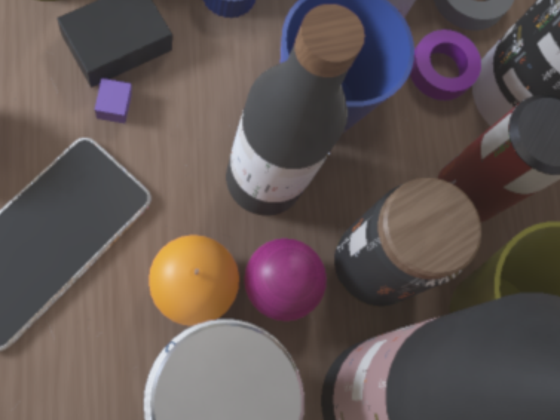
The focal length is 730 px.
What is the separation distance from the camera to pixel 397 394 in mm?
358

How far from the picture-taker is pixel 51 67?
0.555m

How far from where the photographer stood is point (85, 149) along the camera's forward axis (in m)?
0.534

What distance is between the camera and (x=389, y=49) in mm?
516

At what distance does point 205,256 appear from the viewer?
482mm

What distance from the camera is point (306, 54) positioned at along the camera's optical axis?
1.112 ft

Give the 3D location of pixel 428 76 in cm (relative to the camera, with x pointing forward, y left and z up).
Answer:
(58.2, -11.7, 10.6)

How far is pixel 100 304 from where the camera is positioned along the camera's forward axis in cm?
51.6

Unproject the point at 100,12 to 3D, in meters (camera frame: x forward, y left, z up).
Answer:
(0.542, 0.136, 0.149)

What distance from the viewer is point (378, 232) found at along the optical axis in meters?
0.448

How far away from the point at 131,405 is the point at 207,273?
109 millimetres

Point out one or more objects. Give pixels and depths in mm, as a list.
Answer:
- bottle (294,115): 392 mm
- jar (407,242): 431 mm
- can (520,155): 451 mm
